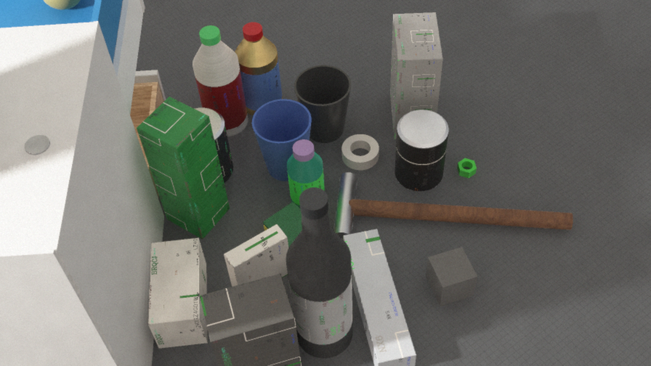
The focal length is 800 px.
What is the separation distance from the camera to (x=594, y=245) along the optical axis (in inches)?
44.94

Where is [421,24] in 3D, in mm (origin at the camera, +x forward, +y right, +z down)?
(1186, 143, -236)

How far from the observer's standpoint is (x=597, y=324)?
3.494 ft

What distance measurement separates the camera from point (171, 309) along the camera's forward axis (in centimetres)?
102.4

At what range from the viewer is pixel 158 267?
106.4 centimetres

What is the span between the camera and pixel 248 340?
0.912 meters

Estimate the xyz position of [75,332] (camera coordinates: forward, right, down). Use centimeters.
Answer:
(82.7, -25.9, 15.5)

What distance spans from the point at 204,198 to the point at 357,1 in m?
0.564

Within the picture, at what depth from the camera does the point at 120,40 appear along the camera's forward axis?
1.055m

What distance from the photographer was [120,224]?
0.942m

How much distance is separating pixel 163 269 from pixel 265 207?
0.674ft

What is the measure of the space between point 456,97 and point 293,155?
1.135 feet

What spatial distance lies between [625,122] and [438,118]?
13.56 inches

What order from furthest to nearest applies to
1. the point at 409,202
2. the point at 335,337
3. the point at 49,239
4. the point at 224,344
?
the point at 409,202 → the point at 335,337 → the point at 224,344 → the point at 49,239

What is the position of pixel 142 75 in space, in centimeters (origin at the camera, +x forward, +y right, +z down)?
(125.9, -28.9, -17.0)

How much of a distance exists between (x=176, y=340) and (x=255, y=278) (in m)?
0.132

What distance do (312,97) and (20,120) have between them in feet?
1.820

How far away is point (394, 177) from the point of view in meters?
1.231

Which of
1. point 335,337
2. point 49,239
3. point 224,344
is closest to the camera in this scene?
point 49,239

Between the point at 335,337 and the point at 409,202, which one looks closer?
the point at 335,337

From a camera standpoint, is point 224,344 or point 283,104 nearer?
point 224,344

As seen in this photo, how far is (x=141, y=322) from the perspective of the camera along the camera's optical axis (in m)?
1.011
